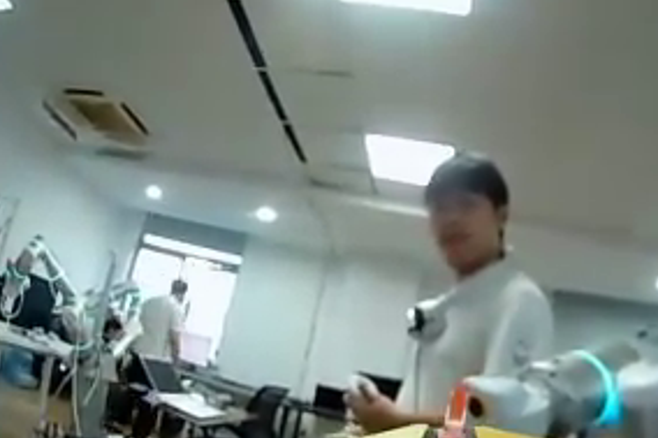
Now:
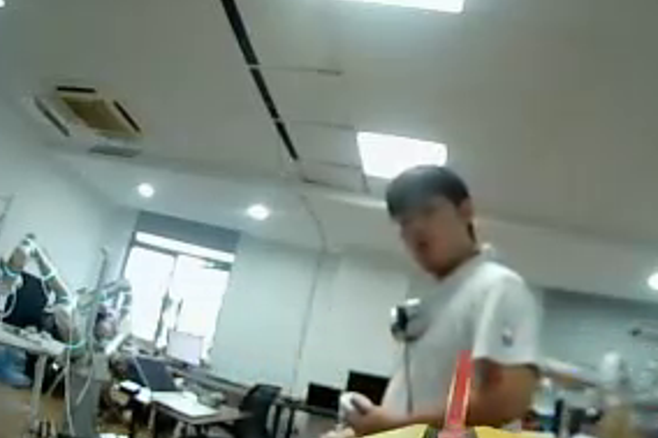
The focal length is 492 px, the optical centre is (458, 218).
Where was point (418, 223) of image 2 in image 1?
moved
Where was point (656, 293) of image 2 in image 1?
out of view
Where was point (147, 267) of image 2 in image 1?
[154, 269]
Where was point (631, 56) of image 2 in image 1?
[638, 58]
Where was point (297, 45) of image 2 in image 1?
[305, 47]
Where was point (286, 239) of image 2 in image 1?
[293, 242]
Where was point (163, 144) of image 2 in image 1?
[171, 147]
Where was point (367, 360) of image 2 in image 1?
[375, 362]
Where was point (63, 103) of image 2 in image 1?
[71, 105]
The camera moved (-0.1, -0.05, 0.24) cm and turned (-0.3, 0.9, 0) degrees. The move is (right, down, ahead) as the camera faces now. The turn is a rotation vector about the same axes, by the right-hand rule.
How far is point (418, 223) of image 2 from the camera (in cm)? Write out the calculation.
Same point in image 1: it moved, so can't triangulate
Depth ≈ 112.2 cm
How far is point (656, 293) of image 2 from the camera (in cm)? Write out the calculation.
Same point in image 1: out of view, so can't triangulate
Depth ≈ 510.8 cm
